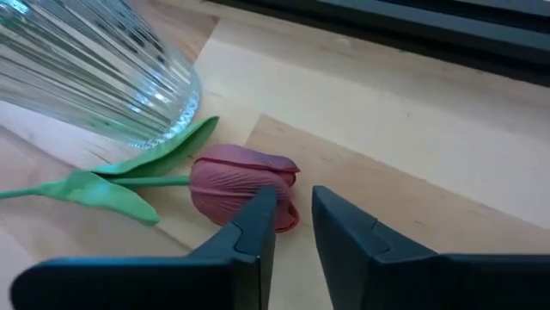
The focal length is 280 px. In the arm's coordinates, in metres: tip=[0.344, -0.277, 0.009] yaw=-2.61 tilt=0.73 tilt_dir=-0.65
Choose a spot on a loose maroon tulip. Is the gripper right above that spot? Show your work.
Loose maroon tulip: at (241, 182)
Going straight down, the gripper lands at: (308, 204)
Error right in the image ≈ -0.024 m
Error up in the image ≈ 0.007 m
Image right, in the arm's axes = (cos(yaw), sin(yaw)) = (cos(-2.61), sin(-2.61)) = (-0.862, -0.507)
Image up, in the arm's axes = (-sin(yaw), cos(yaw)) = (0.507, -0.862)
Move = error right * image right + error up * image up = -0.024 * (-0.862, -0.507) + 0.007 * (0.507, -0.862) = (0.024, 0.006) m
Goal = tip + move = (0.344, -0.277) + (0.024, 0.006) = (0.368, -0.271) m
Distance to move = sqrt(0.024^2 + 0.006^2) = 0.025 m
Lined up (within 0.02 m)? 0.025 >= 0.02, so no
